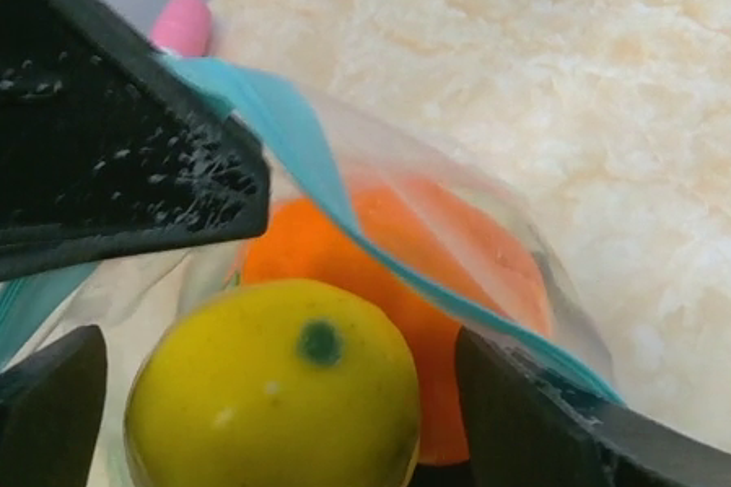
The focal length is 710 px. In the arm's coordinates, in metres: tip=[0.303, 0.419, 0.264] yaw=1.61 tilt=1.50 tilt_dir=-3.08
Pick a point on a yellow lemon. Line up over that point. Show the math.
Yellow lemon: pixel (272, 401)
Going straight down, the gripper lands at: (281, 339)
Error right in the image: about 0.005 m
Error up in the image: about -0.022 m
Image right, in the arm's axes = (cos(yaw), sin(yaw)) = (cos(1.61), sin(1.61)) = (-0.039, 0.999)
Image up, in the arm's axes = (-sin(yaw), cos(yaw)) = (-0.999, -0.039)
Move = error right * image right + error up * image up = 0.005 * (-0.039, 0.999) + (-0.022) * (-0.999, -0.039) = (0.022, 0.006) m
New position = tip + move = (0.303, 0.419) + (0.022, 0.006) = (0.325, 0.425) m
Length of the move = sqrt(0.022^2 + 0.006^2) = 0.023 m
Lined up before the move (within 0.02 m)? 0.023 >= 0.02, so no
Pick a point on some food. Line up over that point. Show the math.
Food: pixel (302, 250)
Going straight down, the gripper lands at: (281, 339)
Error right in the image: about 0.002 m
Error up in the image: about 0.029 m
Image right, in the arm's axes = (cos(yaw), sin(yaw)) = (cos(1.61), sin(1.61)) = (-0.039, 0.999)
Image up, in the arm's axes = (-sin(yaw), cos(yaw)) = (-0.999, -0.039)
Move = error right * image right + error up * image up = 0.002 * (-0.039, 0.999) + 0.029 * (-0.999, -0.039) = (-0.029, 0.001) m
New position = tip + move = (0.303, 0.419) + (-0.029, 0.001) = (0.274, 0.420) m
Length of the move = sqrt((-0.029)^2 + 0.001^2) = 0.029 m
Lined up before the move (within 0.02 m)? 0.029 >= 0.02, so no
